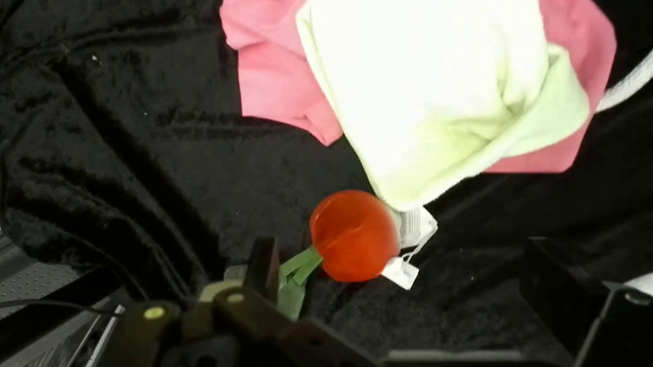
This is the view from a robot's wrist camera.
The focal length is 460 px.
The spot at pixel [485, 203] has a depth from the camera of 407 mm.
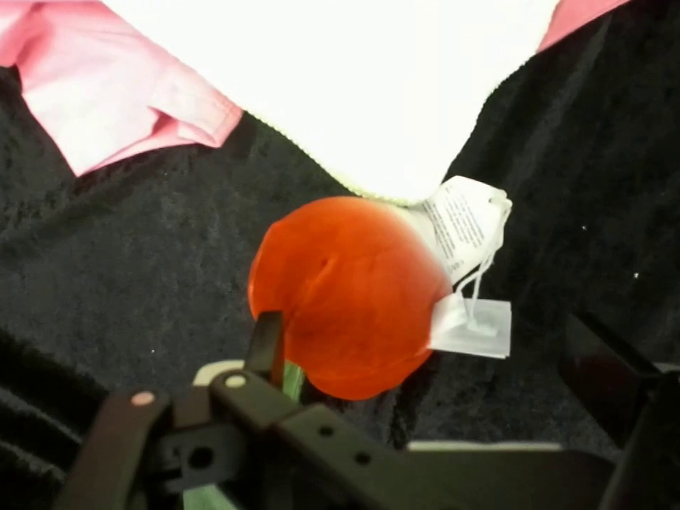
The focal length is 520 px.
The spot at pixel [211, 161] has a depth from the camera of 245 mm.
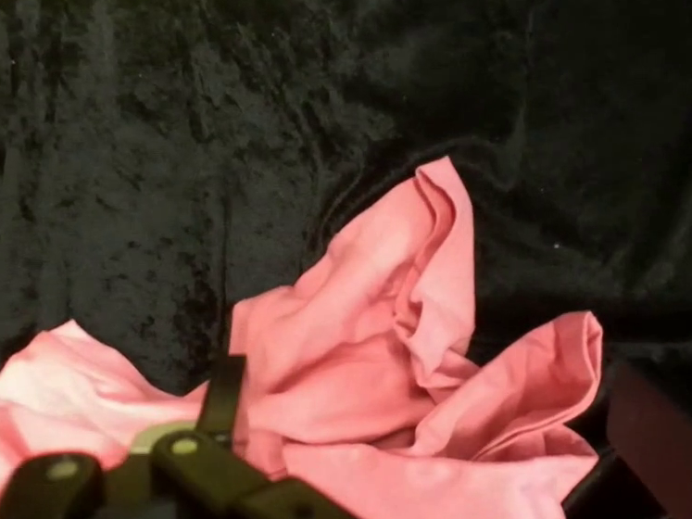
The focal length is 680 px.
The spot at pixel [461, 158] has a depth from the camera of 336 mm.
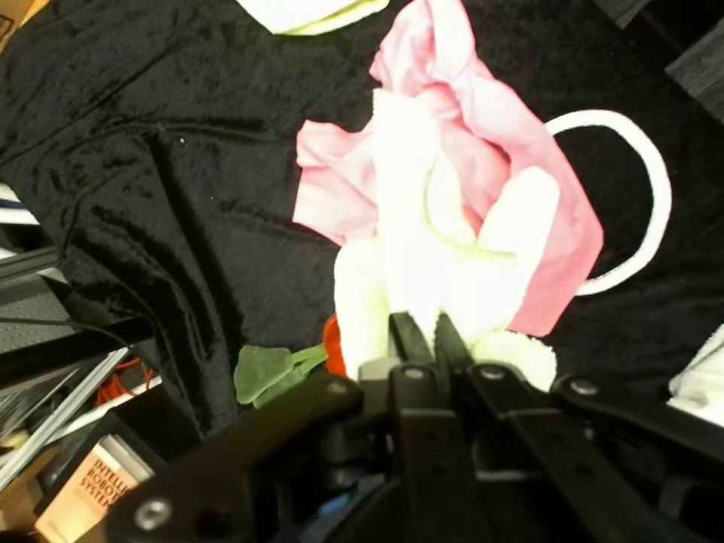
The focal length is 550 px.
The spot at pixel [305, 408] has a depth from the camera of 112 mm.
